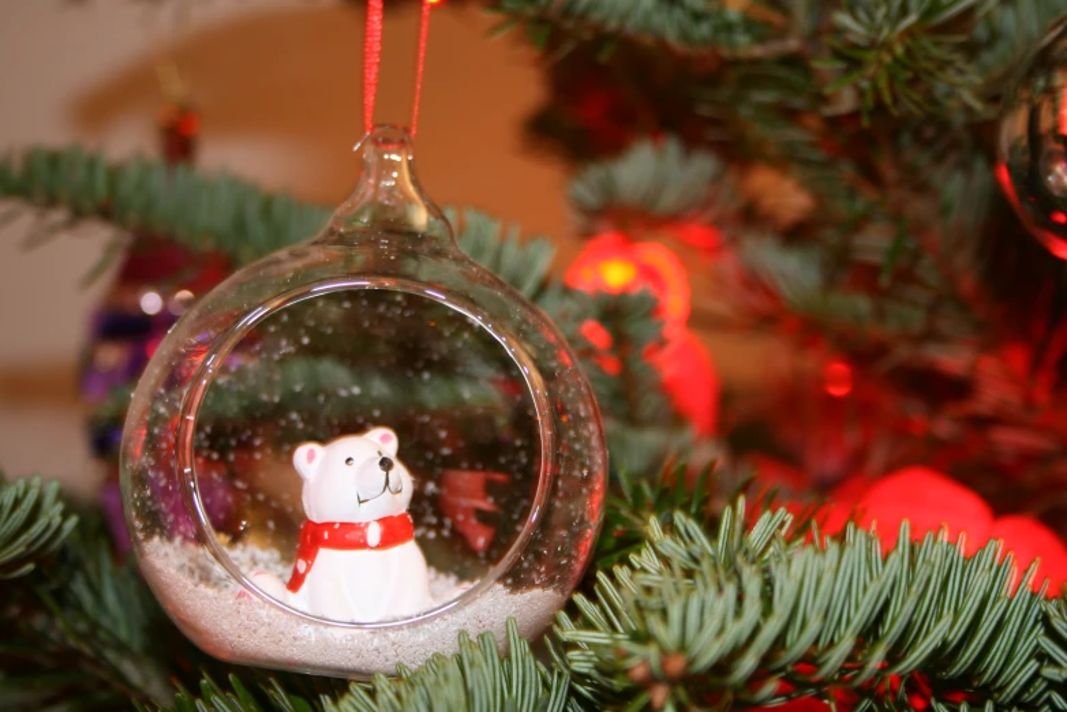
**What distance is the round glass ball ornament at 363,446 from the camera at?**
24.7 centimetres.

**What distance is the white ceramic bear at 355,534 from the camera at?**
24.2 centimetres.

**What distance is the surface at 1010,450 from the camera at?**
32.2 centimetres.

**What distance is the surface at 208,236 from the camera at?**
32.0 centimetres.

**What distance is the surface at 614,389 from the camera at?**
30.3 centimetres.

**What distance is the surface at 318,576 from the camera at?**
23.8 centimetres.

